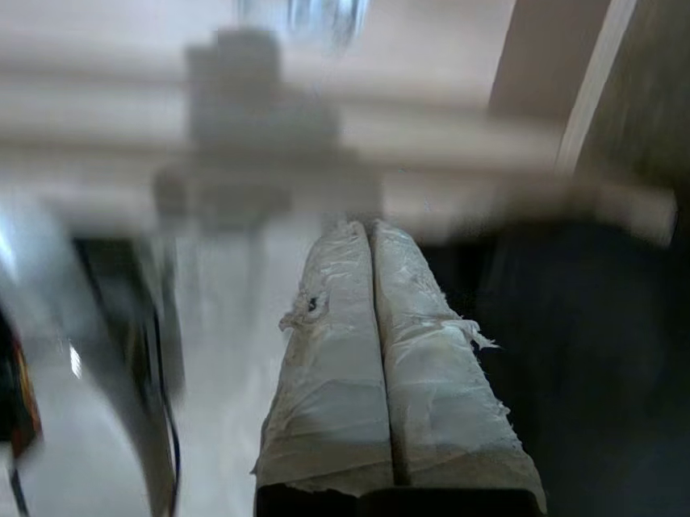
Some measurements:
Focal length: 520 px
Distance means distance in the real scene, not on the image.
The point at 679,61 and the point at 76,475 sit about 69.9 cm from each other.
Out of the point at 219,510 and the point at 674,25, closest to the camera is the point at 674,25.
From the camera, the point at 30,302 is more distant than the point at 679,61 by 8.4 cm.
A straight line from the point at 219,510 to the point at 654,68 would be 93.2 cm long.
